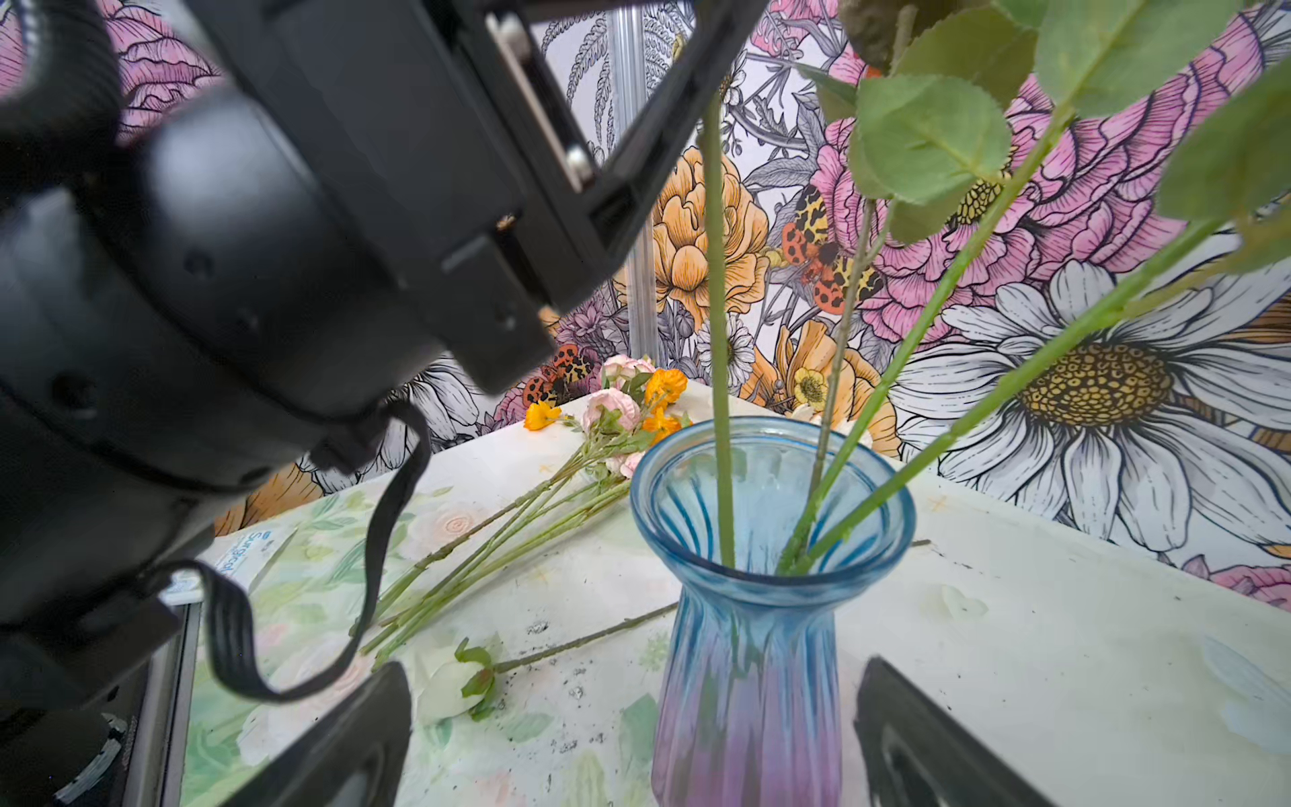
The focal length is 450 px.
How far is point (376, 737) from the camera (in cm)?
7.8
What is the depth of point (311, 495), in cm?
63.2
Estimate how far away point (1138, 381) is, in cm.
39.5
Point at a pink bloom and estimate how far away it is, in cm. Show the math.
Pixel: (602, 401)
Endpoints: (584, 411), (639, 409)
Apparent span = √((639 − 584)² + (411 − 409)²) = 55 px
Real span ≈ 7.4 cm
Depth = focal length × real span ÷ apparent span = 450 × 7.4 ÷ 55 = 60.5 cm
